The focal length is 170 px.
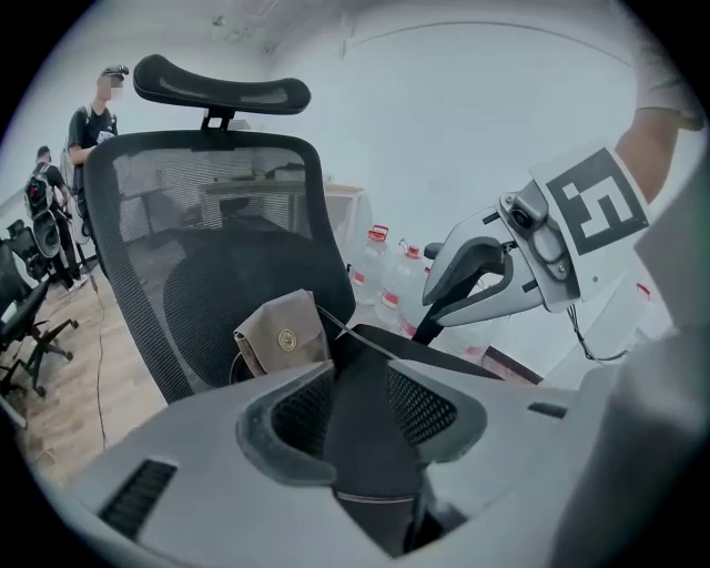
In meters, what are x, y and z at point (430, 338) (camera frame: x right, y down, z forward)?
(0.200, 0.157, 0.425)

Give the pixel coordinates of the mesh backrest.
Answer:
(211, 221)

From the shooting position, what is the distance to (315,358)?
0.993 feet

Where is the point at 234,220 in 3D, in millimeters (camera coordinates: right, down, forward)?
(-222, -111, 252)

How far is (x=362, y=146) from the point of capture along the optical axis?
1.032 m

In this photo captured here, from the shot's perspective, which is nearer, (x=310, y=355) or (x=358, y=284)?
(x=310, y=355)

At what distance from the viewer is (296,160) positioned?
0.368 metres

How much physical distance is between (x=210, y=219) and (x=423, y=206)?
1031mm

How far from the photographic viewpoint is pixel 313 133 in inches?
49.24

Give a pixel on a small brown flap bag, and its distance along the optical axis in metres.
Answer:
(282, 332), 0.264 metres

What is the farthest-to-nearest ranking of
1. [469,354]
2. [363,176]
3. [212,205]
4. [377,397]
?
[363,176] → [469,354] → [377,397] → [212,205]

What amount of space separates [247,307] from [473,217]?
0.338 metres

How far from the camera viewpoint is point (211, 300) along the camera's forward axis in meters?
0.211

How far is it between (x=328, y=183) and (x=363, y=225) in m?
0.420

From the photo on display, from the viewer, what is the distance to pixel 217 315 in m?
0.215

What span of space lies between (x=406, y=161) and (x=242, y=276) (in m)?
1.105

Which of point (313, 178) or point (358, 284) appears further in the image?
point (358, 284)

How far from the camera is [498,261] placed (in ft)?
0.449

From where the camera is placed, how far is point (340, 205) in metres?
1.146
